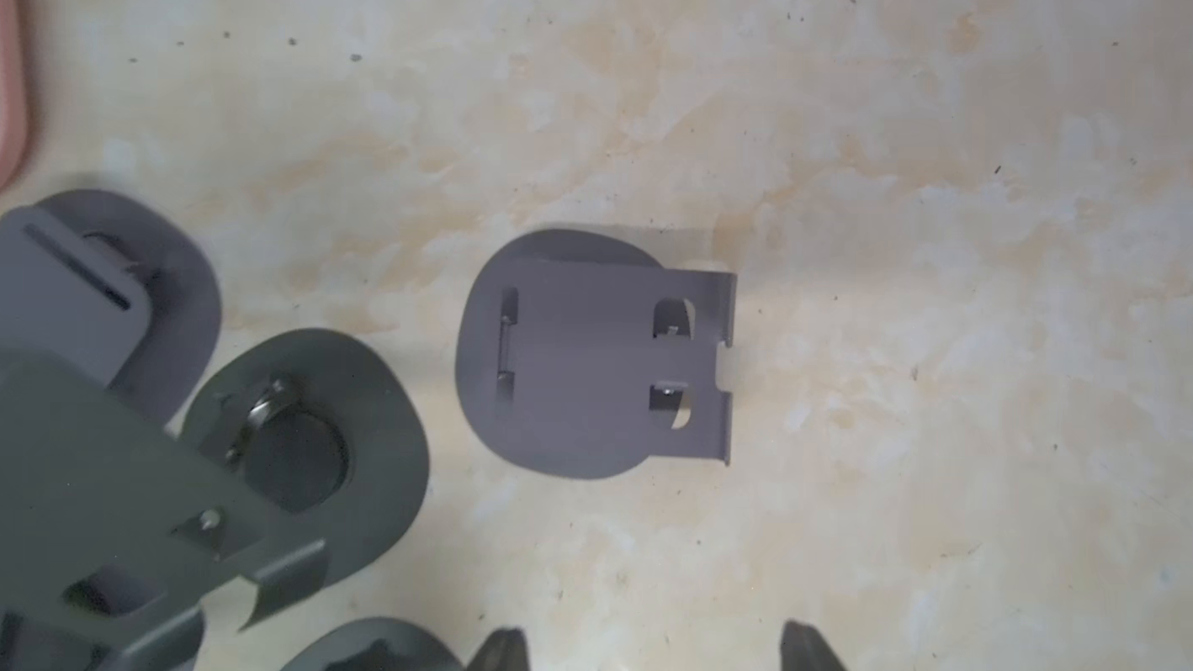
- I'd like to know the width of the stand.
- About 3.7 inches
